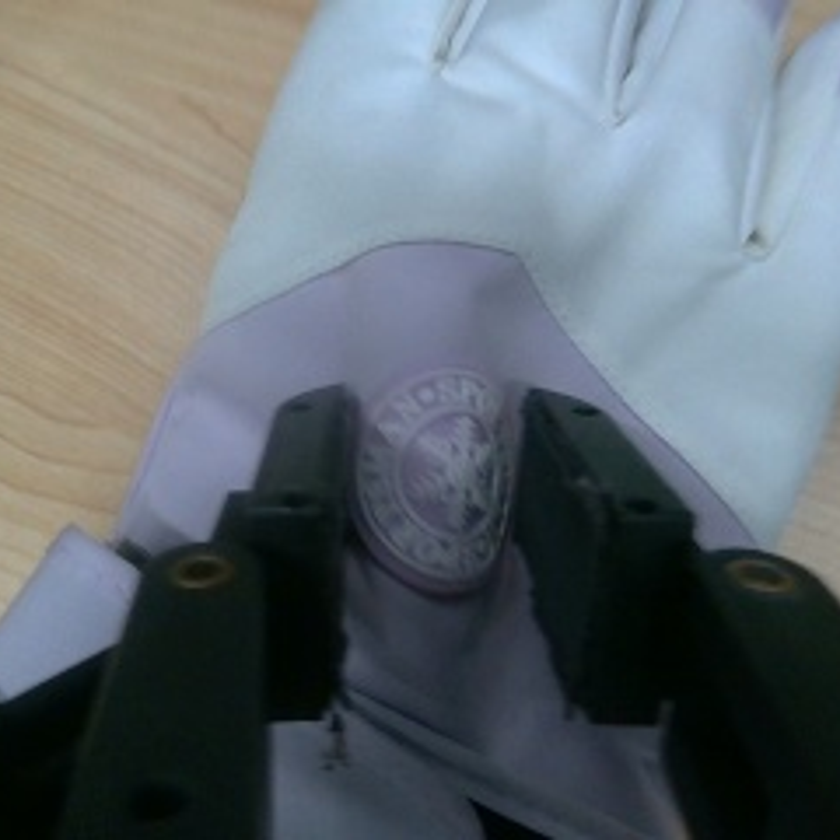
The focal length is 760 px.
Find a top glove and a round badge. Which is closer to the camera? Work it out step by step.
Top glove: at (565, 180), depth ≈ 14.3 cm
Round badge: at (432, 491), depth ≈ 10.3 cm
Compare the depths: 10.3 < 14.3
Answer: round badge
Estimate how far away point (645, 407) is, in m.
0.135
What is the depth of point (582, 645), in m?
0.077
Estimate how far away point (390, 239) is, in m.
0.139
